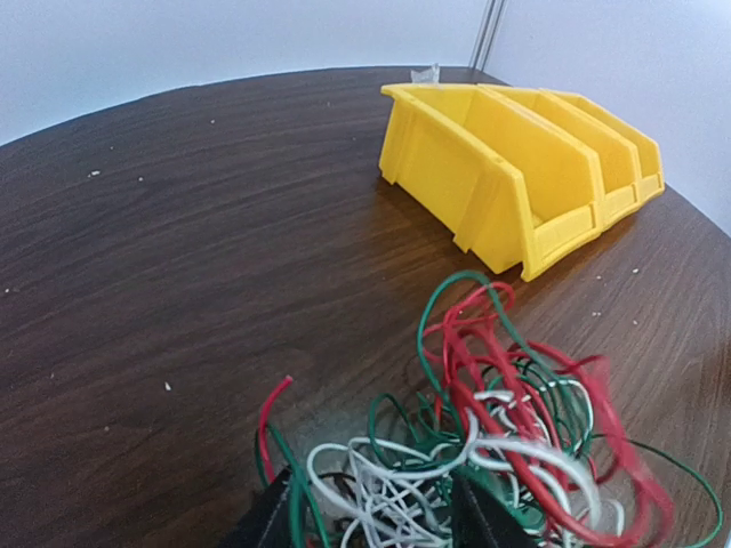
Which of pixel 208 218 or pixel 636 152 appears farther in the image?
pixel 636 152

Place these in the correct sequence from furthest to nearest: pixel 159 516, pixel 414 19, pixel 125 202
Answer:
pixel 414 19
pixel 125 202
pixel 159 516

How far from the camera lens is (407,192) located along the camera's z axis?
316 millimetres

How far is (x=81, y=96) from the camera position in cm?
35.4

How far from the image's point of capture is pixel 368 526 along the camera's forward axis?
0.14m

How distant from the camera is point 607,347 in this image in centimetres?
23.3

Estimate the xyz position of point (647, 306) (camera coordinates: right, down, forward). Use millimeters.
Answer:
(233, 18, 273)

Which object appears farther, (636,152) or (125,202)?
(636,152)

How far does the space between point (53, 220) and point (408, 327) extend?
28.2cm

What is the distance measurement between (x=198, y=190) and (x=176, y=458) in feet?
0.68

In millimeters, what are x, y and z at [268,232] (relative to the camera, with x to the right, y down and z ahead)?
(-72, -37, 255)

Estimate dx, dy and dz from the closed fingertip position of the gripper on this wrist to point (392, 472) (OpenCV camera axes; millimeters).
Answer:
(6, 27, 59)

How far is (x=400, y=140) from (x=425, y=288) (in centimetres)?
12.3

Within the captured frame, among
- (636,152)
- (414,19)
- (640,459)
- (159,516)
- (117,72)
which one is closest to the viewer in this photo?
(159,516)

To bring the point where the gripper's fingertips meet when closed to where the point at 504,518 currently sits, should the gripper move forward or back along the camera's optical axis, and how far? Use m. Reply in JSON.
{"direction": "back", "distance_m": 0.028}

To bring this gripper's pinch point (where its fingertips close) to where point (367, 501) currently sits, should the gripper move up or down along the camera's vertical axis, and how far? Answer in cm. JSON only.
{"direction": "down", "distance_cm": 4.0}

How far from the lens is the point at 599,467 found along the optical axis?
17.1 cm

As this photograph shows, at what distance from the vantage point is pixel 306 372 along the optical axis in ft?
0.62

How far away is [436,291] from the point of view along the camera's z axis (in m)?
0.24

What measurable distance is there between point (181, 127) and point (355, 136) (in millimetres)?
186

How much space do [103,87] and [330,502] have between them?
0.53 metres

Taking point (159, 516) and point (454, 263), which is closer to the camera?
point (159, 516)

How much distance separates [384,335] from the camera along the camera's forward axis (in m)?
0.21

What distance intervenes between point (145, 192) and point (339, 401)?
22.9cm

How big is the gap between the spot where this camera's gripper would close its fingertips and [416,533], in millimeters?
70

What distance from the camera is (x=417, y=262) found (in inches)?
10.19

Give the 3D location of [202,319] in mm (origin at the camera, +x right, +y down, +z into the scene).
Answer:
(-96, 18, 199)
